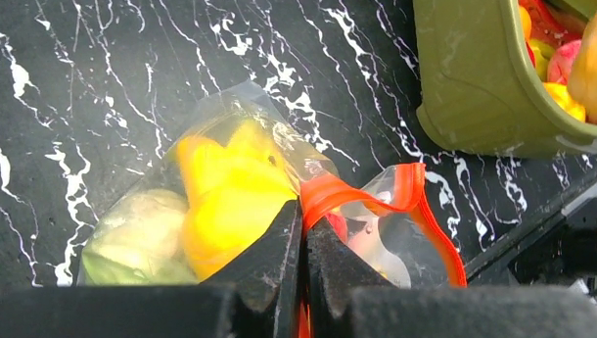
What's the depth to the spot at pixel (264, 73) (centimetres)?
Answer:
The spot at pixel (264, 73) appears at a camera distance of 42.6 centimetres.
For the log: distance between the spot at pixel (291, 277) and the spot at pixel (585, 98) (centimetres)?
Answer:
Straight-line distance, the spot at pixel (291, 277) to the spot at pixel (585, 98): 17.7 centimetres.
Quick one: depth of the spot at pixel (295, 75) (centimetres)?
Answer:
From where the picture was taken, the spot at pixel (295, 75) is about 43.8 centimetres away.
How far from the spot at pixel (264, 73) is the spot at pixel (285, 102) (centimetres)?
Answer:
A straight line from the spot at pixel (285, 102) to the spot at pixel (264, 73) would be 3.5 centimetres long.
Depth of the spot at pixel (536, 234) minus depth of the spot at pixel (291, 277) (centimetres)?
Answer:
The range offset of the spot at pixel (536, 234) beyond the spot at pixel (291, 277) is 44.2 centimetres.
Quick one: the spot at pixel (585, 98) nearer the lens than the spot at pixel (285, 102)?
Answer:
yes
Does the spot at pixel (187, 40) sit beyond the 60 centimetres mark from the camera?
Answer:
no
